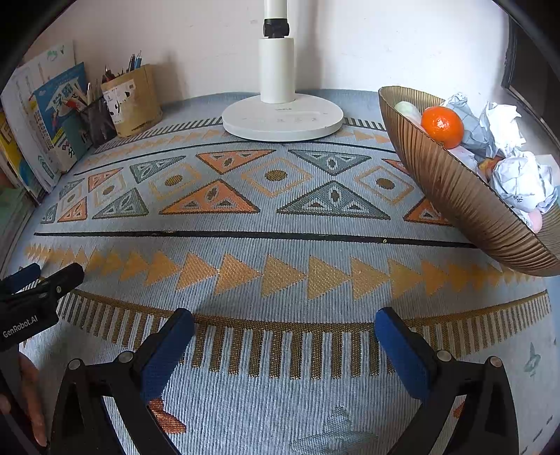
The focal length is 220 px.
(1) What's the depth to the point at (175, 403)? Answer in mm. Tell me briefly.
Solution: The estimated depth of the point at (175, 403) from the camera is 82 millimetres.
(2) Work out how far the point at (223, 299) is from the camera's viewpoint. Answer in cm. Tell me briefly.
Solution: Seen from the camera, the point at (223, 299) lies at a depth of 11.8 centimetres.
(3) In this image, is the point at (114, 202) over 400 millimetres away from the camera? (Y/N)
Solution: N
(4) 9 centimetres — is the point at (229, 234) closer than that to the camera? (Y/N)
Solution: N
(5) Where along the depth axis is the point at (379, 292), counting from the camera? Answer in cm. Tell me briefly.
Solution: Measured from the camera, the point at (379, 292) is 11.8 centimetres away.
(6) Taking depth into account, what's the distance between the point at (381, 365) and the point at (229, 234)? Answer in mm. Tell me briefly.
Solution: Straight-line distance, the point at (381, 365) to the point at (229, 234): 125 millimetres.
